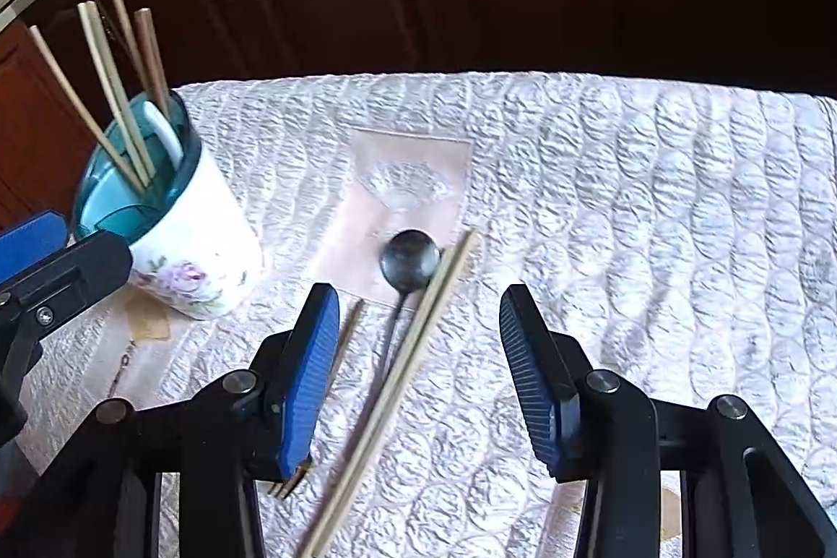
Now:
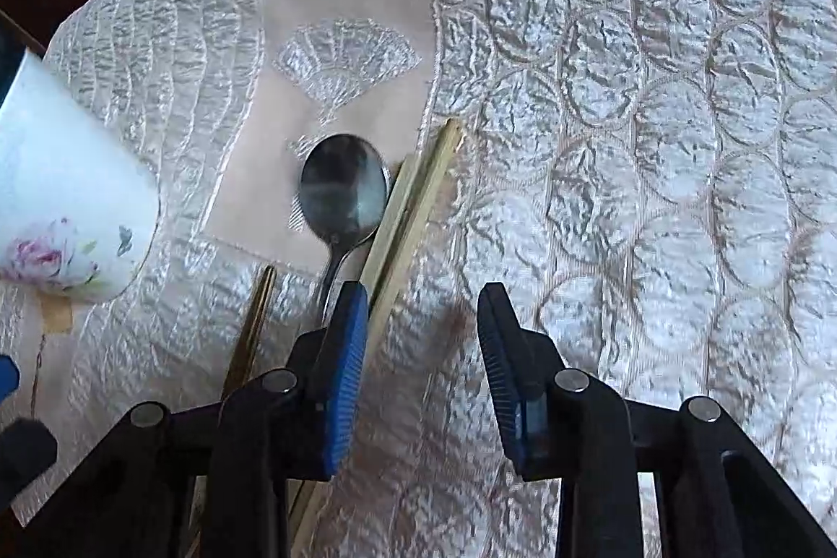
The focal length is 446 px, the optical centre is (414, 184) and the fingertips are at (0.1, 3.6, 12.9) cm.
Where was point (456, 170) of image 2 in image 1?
[474, 254]
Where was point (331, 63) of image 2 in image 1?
[400, 187]
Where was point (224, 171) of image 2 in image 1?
[324, 242]
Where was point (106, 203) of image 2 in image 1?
[236, 250]
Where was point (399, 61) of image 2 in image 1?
[444, 192]
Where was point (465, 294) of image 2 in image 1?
[478, 317]
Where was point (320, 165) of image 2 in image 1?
[399, 245]
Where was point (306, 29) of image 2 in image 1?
[385, 162]
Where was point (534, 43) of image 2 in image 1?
[520, 190]
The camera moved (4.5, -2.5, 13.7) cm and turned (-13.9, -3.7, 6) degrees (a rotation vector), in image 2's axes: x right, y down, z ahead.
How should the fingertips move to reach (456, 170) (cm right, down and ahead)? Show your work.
Match in image 1: (474, 254)
Lens distortion: small
Without the rotation = (474, 254) rotated by (13.9, 3.7, -6) degrees = (505, 137)
Parallax in x = 505 - 456 = 49 px
Pixels from centre = 505 - 414 = 91 px
Depth = (focal length * move right - pixels from centre * move ahead) / parallax = (446 * 4.5 - 91 * 13.7) / 49 = (2007 - 1246.7) / 49 = 760.3 / 49 = 15.5 cm
Right of the camera = (x - centre x) * depth / focal length = (456 - 414) * 15.5 / 446 = 1.5 cm
Down from the camera = (y - centre y) * depth / focal length = (170 - 184) * 15.5 / 446 = -0.5 cm
Offset = (right, down, depth) - fingertips = (1.5, -0.5, 15.5) - (0.1, 3.6, 12.9) = (1.4, -4.1, 2.6) cm
Would the fingertips close on that exact spot? no
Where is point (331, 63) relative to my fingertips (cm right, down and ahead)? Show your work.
Match in image 1: (400, 187)
Lens distortion: small
Without the rotation = (400, 187) rotated by (13.9, 3.7, -6) degrees = (424, 77)
Parallax in x = 424 - 331 = 93 px
Pixels from centre = 424 - 414 = 10 px
Depth = (focal length * move right - pixels from centre * move ahead) / parallax = (446 * 4.5 - 10 * 13.7) / 93 = (2007 - 137) / 93 = 1870 / 93 = 20.1 cm
Right of the camera ~ -3.9 cm
Down from the camera ~ -5.7 cm
Offset = (right, down, depth) - fingertips = (-3.9, -5.7, 20.1) - (0.1, 3.6, 12.9) = (-4.0, -9.3, 7.2) cm
Would the fingertips close on that exact spot? no
